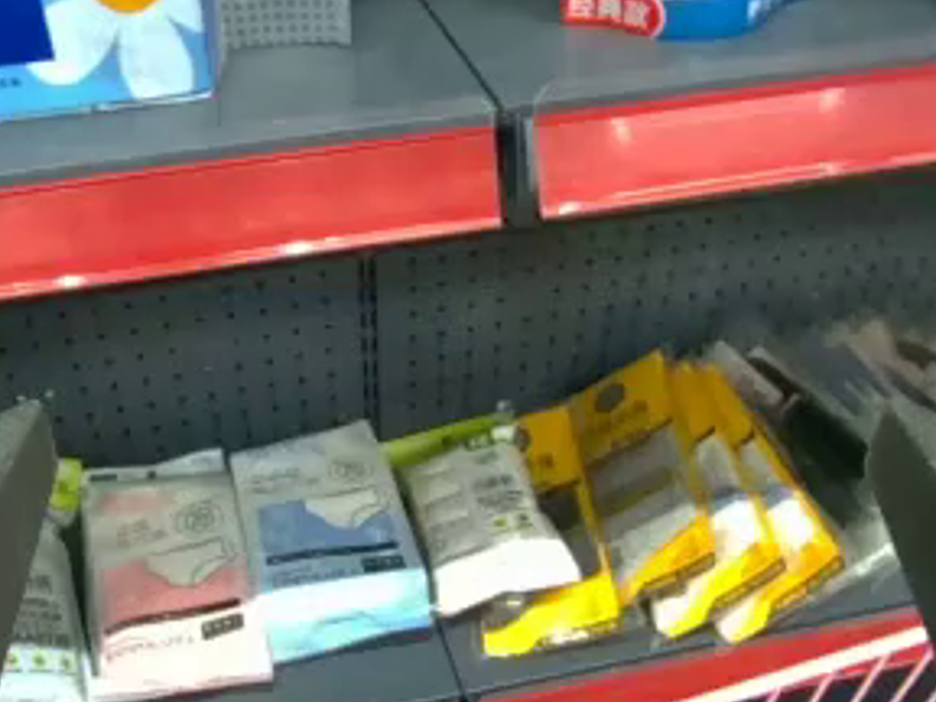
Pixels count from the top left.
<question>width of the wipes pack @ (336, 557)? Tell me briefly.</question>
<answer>I'd estimate 0.116m.</answer>
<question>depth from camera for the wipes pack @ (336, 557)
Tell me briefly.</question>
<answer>The camera is 0.739m from the wipes pack @ (336, 557).</answer>
